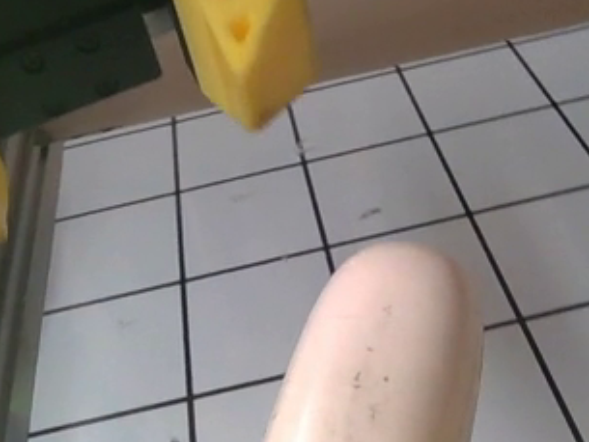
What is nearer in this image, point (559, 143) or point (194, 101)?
point (559, 143)

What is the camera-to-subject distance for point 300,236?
533mm

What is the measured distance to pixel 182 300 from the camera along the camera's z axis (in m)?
0.509

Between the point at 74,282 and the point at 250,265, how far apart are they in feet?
0.415

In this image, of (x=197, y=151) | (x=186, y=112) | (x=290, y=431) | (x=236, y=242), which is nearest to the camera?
(x=290, y=431)

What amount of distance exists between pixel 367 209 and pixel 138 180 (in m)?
0.194

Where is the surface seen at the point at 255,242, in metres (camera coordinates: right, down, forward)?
(-0.027, 0.015, 0.536)

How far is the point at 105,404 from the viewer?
0.452 metres

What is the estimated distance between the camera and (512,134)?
1.895 feet

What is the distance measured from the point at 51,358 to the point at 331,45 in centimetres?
40.4

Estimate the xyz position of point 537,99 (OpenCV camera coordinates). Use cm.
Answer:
(19.3, -9.6, 60.6)

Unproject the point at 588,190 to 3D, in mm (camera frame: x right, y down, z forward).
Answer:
(201, -21, 517)

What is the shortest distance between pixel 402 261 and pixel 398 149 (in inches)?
19.78

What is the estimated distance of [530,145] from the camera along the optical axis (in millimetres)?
564

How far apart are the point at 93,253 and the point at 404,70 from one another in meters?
0.309

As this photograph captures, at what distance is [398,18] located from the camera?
0.731 metres

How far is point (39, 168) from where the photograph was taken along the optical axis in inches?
25.93

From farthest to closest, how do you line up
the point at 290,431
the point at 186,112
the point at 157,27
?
the point at 186,112 → the point at 157,27 → the point at 290,431

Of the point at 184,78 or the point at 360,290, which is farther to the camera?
the point at 184,78

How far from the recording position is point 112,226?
57.8 centimetres

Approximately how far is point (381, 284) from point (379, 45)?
2.232 feet

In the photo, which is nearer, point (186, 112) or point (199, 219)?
point (199, 219)

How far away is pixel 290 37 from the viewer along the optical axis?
163 mm
